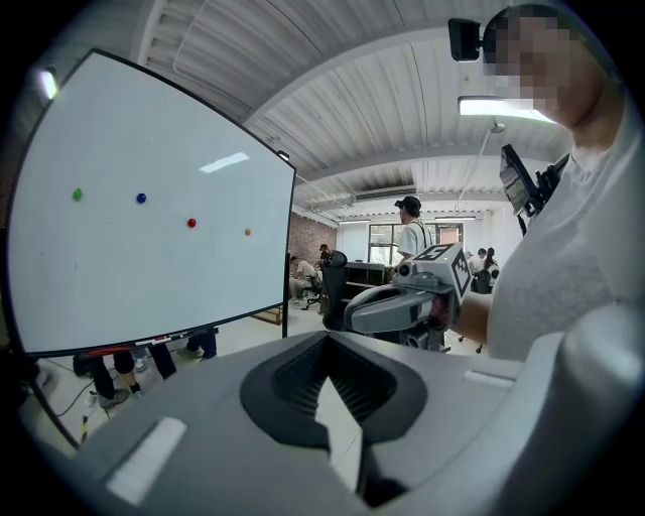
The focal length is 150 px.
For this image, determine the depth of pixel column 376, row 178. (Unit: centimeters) The depth is 326.5 centimeters.
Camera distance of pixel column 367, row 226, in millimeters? It's roughly 5099 millimeters from the lens.
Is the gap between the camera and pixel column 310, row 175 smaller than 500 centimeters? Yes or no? yes
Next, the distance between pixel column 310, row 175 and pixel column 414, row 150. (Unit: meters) ~2.162 meters
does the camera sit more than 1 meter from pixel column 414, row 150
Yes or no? yes
